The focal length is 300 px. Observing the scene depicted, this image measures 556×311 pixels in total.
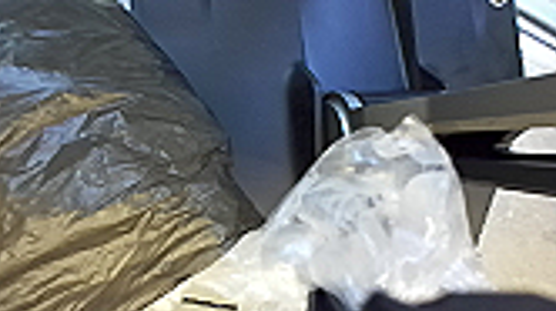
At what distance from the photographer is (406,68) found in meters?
0.51

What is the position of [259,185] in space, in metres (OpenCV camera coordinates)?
(-0.024, 0.039, 0.398)

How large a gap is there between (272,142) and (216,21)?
0.18 m

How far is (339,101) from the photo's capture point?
0.36 m

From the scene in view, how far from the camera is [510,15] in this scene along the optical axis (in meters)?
0.56

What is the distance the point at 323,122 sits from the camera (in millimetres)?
387

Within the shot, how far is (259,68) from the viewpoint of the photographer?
41.6 cm

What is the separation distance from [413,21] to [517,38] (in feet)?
0.72

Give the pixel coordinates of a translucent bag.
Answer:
[373, 219]

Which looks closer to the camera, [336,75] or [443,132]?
[443,132]

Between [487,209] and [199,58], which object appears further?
[487,209]

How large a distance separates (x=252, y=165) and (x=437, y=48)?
0.37 m

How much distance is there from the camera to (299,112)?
418 millimetres

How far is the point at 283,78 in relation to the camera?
0.42 meters

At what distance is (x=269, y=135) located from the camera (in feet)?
1.33

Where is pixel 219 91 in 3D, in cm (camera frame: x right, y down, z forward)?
(-7.7, -8.4, 40.2)

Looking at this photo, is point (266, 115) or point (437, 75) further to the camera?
point (437, 75)

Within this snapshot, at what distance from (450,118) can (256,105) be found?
239 mm
